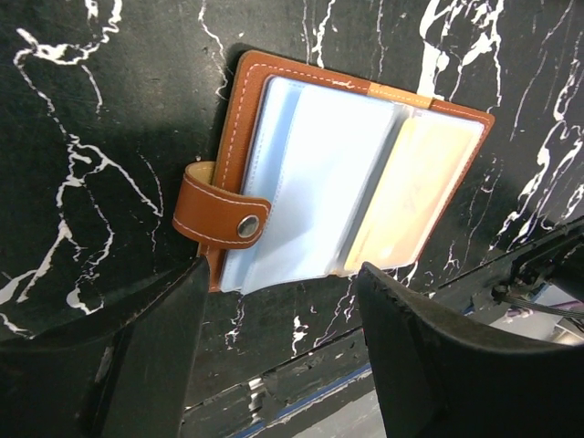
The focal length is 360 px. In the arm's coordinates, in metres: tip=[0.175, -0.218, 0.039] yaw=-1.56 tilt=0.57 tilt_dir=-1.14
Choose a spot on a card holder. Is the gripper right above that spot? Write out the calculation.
Card holder: at (327, 148)
Spot straight below the gripper: (268, 251)
Gap right in the picture ≈ 0.028 m
Gap up in the picture ≈ 0.042 m
Picture right, in the arm's axes = (cos(yaw), sin(yaw)) = (cos(-1.56), sin(-1.56)) = (0.011, -1.000)
Picture up, in the arm's axes = (-sin(yaw), cos(yaw)) = (1.000, 0.011)
Move = gap right × picture right + gap up × picture up = 0.028 × (0.011, -1.000) + 0.042 × (1.000, 0.011) = (0.042, -0.028) m
Goal = tip + move = (0.175, -0.218) + (0.042, -0.028) = (0.217, -0.246) m
Length of the move = √(0.042² + (-0.028)²) = 0.050 m
Lined up (within 0.02 m)? 0.050 ≥ 0.02, so no
